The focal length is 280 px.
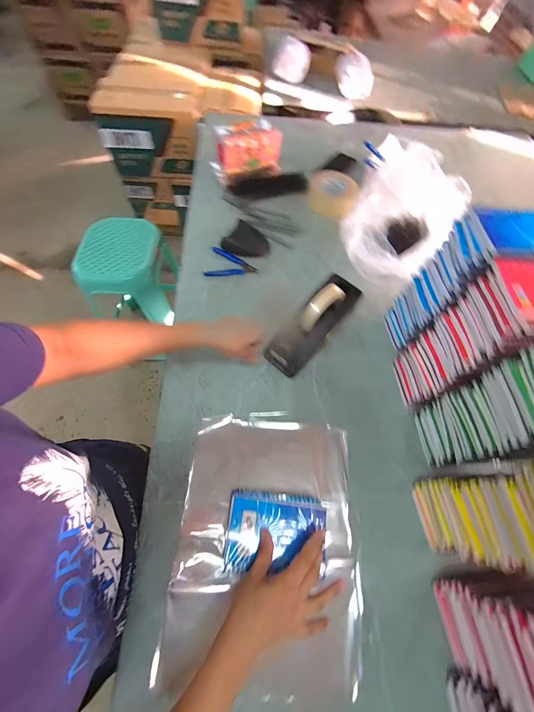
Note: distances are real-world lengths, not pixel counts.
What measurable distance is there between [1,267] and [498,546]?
2685 millimetres

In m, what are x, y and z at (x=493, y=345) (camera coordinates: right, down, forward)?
(0.288, -0.014, 0.354)

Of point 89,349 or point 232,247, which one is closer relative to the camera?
point 89,349

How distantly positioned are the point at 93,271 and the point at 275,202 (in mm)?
710

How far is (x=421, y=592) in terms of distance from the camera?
0.403 metres

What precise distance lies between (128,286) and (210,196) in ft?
1.521

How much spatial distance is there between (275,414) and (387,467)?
0.216 meters

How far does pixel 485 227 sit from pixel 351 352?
0.291 metres

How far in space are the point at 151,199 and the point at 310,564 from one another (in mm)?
1957

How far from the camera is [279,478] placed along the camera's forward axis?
17.92 inches

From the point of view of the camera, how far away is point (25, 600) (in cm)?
19.5

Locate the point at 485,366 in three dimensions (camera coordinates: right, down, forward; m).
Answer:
(0.290, 0.013, 0.370)

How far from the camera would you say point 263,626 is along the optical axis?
29.0 cm

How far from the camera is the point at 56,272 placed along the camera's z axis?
1.879 meters

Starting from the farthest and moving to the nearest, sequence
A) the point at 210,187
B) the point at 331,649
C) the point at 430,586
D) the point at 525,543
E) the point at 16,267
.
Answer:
the point at 16,267 → the point at 210,187 → the point at 430,586 → the point at 331,649 → the point at 525,543

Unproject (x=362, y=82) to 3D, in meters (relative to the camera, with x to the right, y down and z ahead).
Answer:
(0.487, -1.399, 1.421)

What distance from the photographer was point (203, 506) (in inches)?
17.18

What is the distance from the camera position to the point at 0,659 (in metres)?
0.175

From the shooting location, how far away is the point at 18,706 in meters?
0.174

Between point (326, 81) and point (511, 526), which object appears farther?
point (326, 81)

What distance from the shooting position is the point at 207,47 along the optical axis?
1.668 meters

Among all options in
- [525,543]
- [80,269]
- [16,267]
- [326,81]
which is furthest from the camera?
[16,267]

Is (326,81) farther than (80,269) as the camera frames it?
Yes
